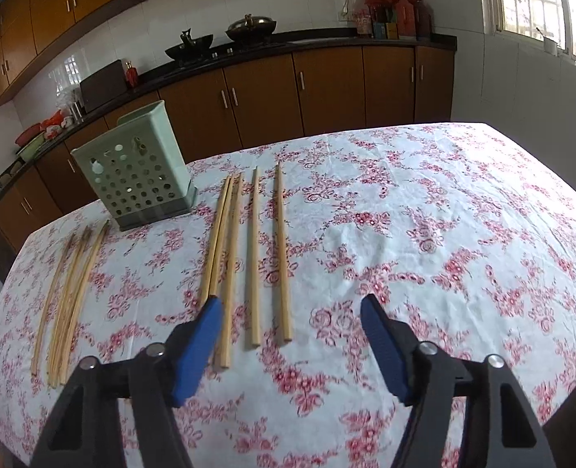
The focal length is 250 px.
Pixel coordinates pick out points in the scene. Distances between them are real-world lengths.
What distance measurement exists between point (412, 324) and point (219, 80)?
1410 millimetres

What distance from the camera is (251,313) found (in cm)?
19.9

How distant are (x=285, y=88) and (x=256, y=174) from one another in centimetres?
116.2

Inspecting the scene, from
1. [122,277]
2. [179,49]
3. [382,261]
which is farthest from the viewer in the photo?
[179,49]

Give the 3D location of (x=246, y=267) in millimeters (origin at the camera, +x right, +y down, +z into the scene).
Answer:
(-39, 31, 237)

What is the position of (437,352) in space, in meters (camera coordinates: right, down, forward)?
(0.051, 0.041, 0.069)

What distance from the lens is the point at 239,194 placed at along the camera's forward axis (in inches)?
12.56

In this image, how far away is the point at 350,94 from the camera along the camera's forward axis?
1325mm

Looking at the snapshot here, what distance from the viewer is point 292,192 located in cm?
31.4

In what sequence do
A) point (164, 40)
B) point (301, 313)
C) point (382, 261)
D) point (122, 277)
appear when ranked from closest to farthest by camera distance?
point (301, 313) < point (382, 261) < point (122, 277) < point (164, 40)

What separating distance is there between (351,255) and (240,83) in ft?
4.309

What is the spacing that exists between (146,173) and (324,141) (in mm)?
286

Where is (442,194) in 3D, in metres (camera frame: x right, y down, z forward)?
(0.196, -0.051, 0.274)

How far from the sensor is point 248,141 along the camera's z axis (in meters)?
1.436

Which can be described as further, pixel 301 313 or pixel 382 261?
pixel 382 261

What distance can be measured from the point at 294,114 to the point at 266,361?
4.736 ft

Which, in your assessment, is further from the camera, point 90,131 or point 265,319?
point 90,131

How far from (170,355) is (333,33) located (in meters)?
2.136

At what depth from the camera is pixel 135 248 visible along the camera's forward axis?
282mm

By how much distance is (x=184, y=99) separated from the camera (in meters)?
1.168

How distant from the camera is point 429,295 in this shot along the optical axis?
18.2cm

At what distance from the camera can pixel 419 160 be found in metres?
0.336

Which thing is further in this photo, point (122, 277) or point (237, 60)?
point (237, 60)
